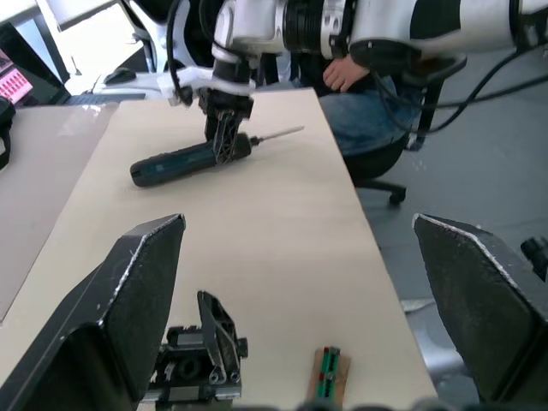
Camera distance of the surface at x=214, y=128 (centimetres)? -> About 45.8 cm from the camera.
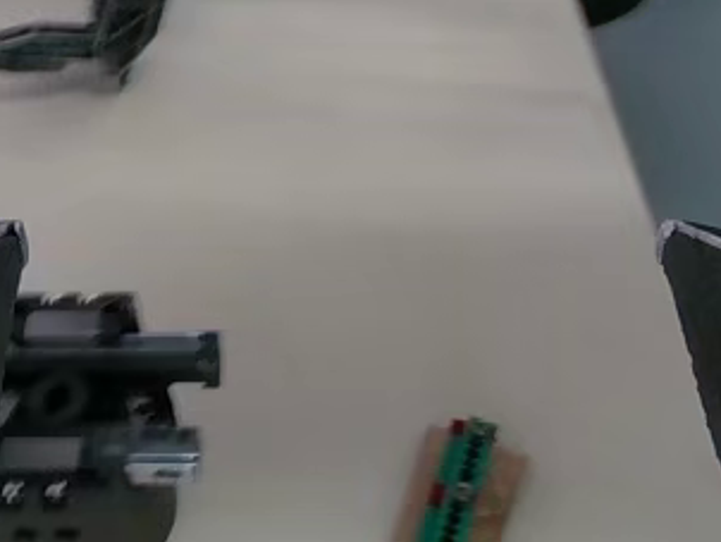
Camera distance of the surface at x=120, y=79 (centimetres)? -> About 39.7 cm from the camera.
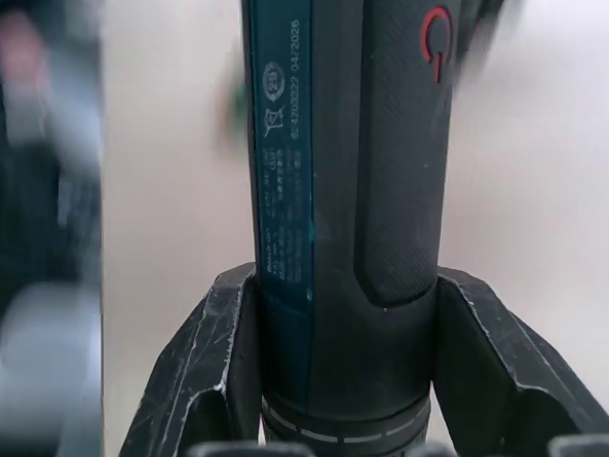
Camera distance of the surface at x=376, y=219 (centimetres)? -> About 6.3 cm from the camera.
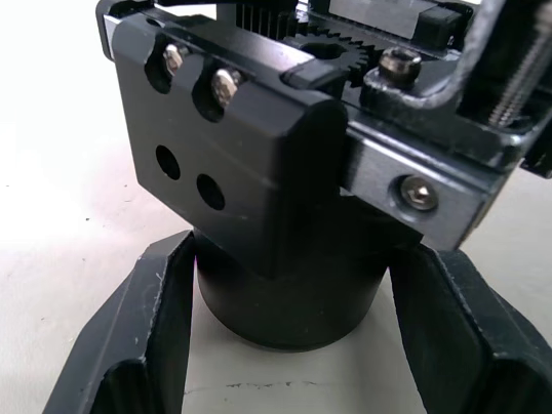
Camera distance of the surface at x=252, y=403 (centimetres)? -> About 9.1 cm from the camera.
